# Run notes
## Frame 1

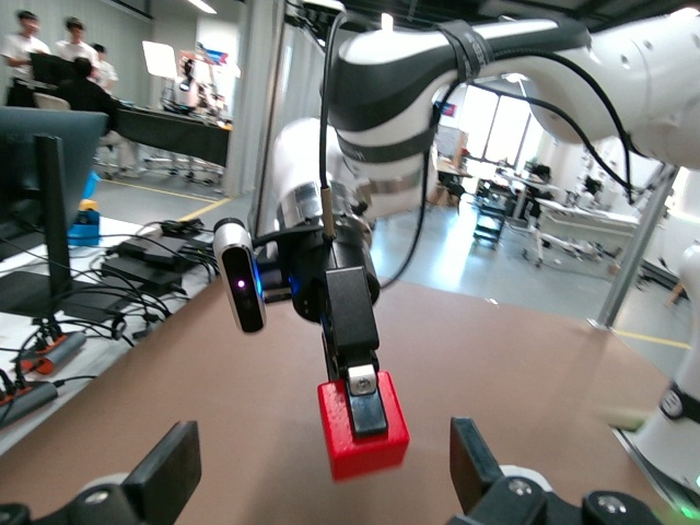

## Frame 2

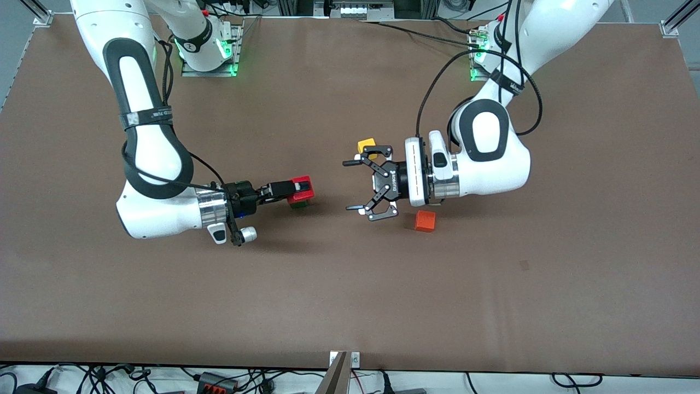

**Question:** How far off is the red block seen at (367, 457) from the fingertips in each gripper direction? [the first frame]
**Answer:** 2.0 centimeters to the right / 8.7 centimeters down / 13.2 centimeters forward

